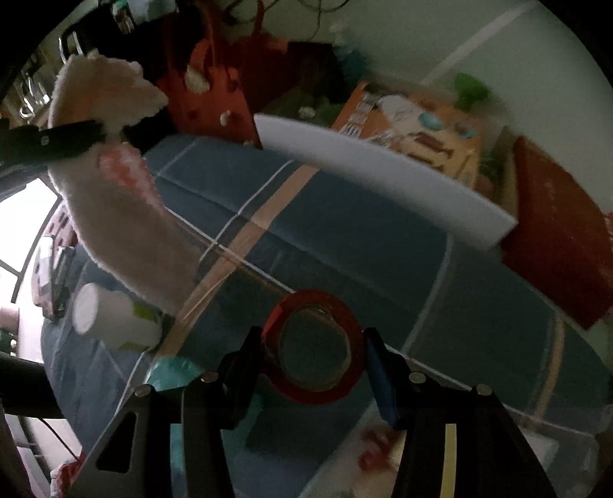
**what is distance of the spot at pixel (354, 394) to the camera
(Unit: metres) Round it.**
about 0.20 metres

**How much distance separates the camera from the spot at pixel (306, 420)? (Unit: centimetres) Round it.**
about 19 centimetres

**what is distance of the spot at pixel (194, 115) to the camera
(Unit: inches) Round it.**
about 16 inches

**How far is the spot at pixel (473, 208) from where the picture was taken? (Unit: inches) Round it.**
about 9 inches

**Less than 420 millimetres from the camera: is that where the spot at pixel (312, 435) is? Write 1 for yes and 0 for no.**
1

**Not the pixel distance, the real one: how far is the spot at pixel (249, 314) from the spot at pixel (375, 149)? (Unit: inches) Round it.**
about 10 inches

